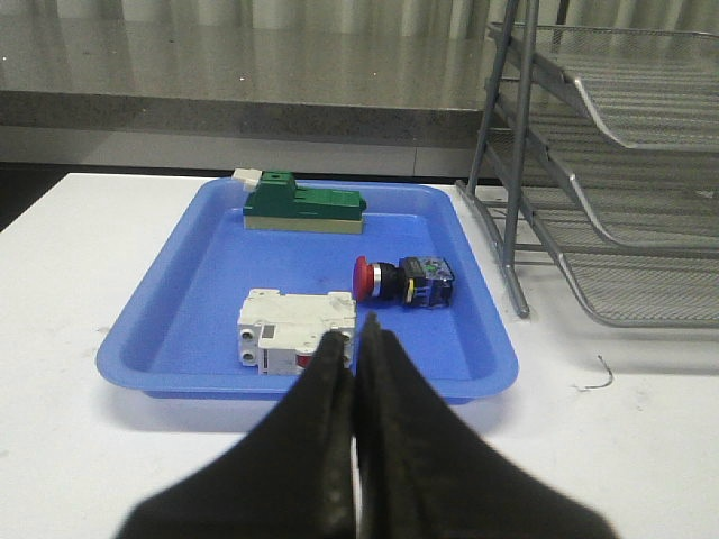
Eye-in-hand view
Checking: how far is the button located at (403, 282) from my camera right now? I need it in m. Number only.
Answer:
0.436
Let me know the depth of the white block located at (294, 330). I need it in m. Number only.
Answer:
0.355
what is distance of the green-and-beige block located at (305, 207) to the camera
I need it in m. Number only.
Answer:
0.544
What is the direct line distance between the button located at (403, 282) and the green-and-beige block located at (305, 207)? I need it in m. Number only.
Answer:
0.155
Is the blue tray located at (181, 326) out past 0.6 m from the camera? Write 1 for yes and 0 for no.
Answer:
0
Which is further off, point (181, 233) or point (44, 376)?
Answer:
point (181, 233)
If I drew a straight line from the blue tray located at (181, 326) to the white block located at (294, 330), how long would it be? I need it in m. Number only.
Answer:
0.105
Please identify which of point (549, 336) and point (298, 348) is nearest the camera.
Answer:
point (298, 348)
